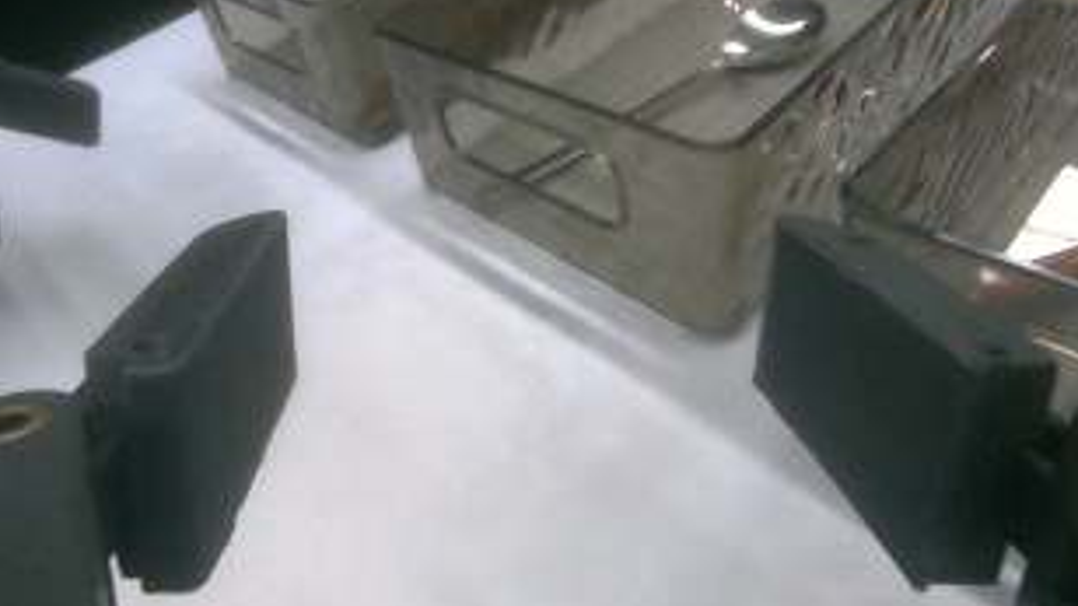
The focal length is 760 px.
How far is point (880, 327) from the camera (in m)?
0.08
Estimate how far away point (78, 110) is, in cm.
28.8
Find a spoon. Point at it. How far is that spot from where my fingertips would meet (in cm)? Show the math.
Where the fingertips would meet: pixel (517, 255), depth ≈ 11.2 cm
Spoon: pixel (747, 36), depth ≈ 33.7 cm
Ahead = object depth - fingertip depth = 33.7 - 11.2 = 22.5 cm
Right of the fingertips ≈ 12.0 cm
Down from the fingertips ≈ -8.4 cm
Straight-line distance = sqrt(ahead^2 + right^2 + down^2) = sqrt(22.5^2 + 12.0^2 + (-8.4)^2) = 26.8 cm
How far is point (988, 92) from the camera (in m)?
0.21
